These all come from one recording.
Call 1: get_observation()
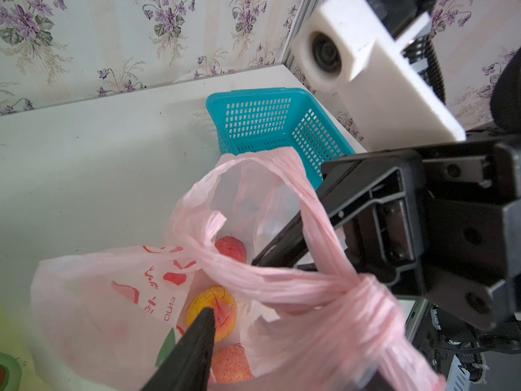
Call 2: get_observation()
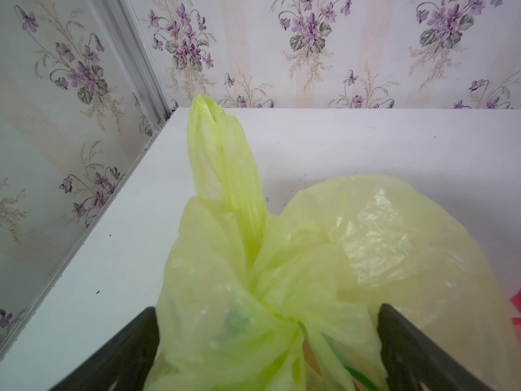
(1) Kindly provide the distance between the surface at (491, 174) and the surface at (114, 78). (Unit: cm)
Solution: ~60.1 cm
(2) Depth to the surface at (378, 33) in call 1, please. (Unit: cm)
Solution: ~8.8 cm
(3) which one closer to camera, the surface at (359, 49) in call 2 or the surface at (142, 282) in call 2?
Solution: The surface at (142, 282) in call 2
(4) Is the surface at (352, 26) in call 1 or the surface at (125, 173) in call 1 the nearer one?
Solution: The surface at (352, 26) in call 1
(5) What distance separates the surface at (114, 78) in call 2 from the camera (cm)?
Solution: ~39.9 cm
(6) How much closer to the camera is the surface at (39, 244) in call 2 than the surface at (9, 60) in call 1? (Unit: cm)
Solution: 6.0 cm
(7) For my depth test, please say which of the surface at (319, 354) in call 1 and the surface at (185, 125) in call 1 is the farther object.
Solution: The surface at (185, 125) in call 1
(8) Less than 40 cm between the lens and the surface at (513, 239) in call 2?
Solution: Yes
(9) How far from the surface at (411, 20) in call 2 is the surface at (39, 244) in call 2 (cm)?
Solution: ~60.8 cm
